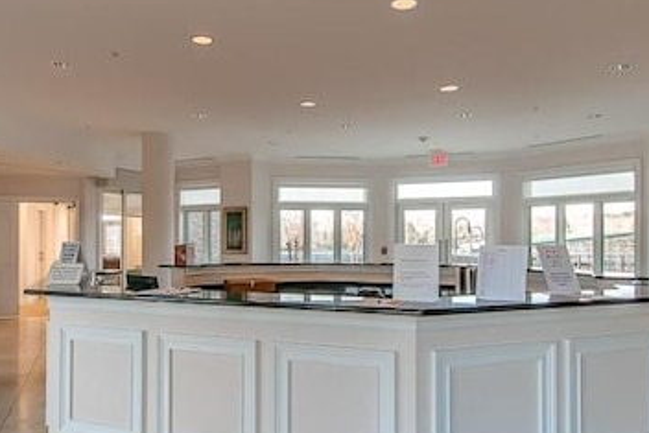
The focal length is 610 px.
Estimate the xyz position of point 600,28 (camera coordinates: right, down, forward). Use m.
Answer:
(1.88, -1.29, 4.38)

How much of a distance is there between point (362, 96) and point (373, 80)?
0.64 metres

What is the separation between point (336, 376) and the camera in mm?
2775

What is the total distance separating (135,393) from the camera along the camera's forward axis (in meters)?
3.16

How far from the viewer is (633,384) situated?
322 cm

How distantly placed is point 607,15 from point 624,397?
2.43 m

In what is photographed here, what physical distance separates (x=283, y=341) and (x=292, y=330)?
74 mm

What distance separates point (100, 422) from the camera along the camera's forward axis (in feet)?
10.7

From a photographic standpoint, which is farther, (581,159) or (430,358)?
(581,159)

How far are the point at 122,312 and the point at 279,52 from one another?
2.46 metres

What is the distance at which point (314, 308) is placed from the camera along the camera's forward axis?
9.08 feet

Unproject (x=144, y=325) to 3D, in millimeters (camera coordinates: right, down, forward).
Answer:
(-953, 575, 3165)

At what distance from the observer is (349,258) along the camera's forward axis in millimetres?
11283

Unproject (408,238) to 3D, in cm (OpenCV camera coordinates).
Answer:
(151, 41, 1130)

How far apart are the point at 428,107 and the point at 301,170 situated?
14.6 feet

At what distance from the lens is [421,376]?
2635 millimetres

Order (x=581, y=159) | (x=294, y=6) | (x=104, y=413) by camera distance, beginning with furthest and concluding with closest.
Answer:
(x=581, y=159) > (x=294, y=6) > (x=104, y=413)

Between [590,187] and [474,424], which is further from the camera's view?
[590,187]

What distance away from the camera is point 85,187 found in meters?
9.94

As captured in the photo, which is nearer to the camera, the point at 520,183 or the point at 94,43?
the point at 94,43

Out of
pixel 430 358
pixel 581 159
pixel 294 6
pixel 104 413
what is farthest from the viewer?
pixel 581 159

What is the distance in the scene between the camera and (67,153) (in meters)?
7.93

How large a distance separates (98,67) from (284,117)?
8.54ft
